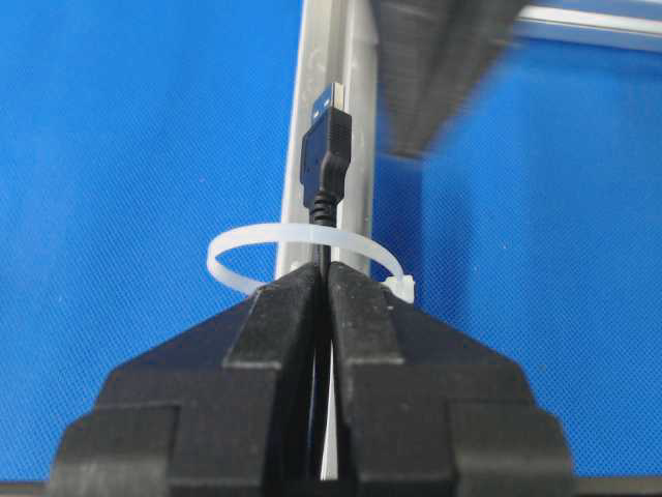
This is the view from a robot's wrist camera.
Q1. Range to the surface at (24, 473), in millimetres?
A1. I'd say 202 mm.

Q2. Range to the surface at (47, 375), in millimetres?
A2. I'd say 215 mm.

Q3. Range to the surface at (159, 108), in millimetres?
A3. I'd say 265 mm.

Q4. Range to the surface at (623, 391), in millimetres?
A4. I'd say 229 mm.

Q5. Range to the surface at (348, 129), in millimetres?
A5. I'd say 153 mm.

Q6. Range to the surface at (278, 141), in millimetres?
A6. I'd say 262 mm.

